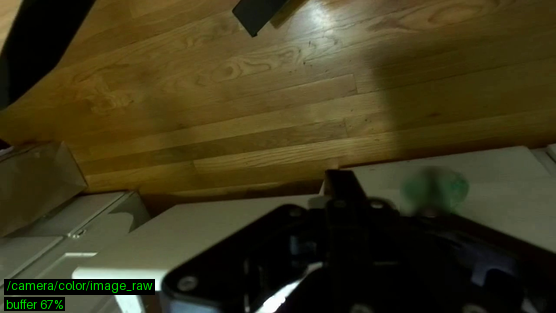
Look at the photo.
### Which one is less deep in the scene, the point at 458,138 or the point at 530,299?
point at 530,299

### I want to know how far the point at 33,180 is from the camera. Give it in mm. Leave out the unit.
1065

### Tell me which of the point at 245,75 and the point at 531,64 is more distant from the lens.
point at 245,75

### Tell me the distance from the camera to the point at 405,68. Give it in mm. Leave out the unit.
753

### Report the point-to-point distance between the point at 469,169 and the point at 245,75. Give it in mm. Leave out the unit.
594

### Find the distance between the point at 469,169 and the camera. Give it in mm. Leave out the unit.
714

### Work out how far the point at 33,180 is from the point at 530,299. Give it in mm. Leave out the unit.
1323

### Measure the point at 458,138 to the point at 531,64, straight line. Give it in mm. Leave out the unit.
208

